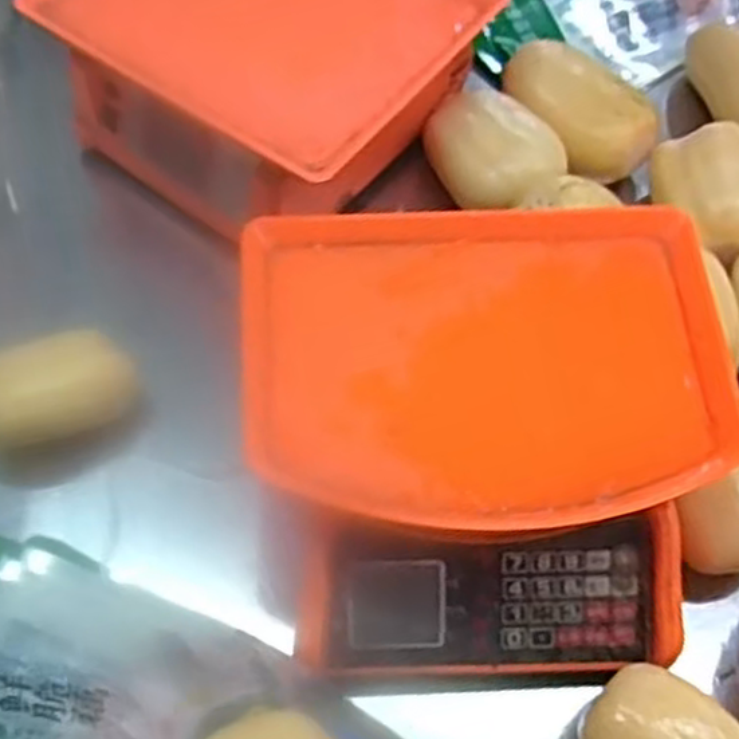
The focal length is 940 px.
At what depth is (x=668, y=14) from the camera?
911 mm

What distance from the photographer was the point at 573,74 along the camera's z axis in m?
0.795

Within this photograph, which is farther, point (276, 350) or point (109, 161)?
point (109, 161)

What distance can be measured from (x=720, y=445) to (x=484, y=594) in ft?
0.513

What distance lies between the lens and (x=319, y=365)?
575mm

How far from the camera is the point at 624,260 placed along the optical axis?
0.632 m

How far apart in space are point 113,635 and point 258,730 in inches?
6.99

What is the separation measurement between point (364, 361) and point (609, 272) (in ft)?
0.551

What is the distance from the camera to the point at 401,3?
75.9cm

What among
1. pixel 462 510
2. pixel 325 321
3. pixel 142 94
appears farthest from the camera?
pixel 142 94

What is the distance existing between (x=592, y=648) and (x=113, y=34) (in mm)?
555

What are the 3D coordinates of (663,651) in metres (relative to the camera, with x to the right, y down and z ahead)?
(0.174, 0.169, 0.570)

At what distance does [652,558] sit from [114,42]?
0.530 m

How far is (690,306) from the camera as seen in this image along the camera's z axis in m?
0.615

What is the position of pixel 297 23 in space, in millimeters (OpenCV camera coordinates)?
(-59, -261, 761)

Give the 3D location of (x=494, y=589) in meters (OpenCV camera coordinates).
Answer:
(0.074, 0.133, 0.565)

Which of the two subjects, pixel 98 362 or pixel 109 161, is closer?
pixel 98 362

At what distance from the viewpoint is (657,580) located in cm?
57.1

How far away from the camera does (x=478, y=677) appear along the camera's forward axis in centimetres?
55.6

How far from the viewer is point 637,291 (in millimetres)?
621

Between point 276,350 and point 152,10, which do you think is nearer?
point 276,350

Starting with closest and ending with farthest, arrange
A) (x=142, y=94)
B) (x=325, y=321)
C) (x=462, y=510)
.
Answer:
(x=462, y=510) → (x=325, y=321) → (x=142, y=94)

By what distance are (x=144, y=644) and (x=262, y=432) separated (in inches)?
6.23
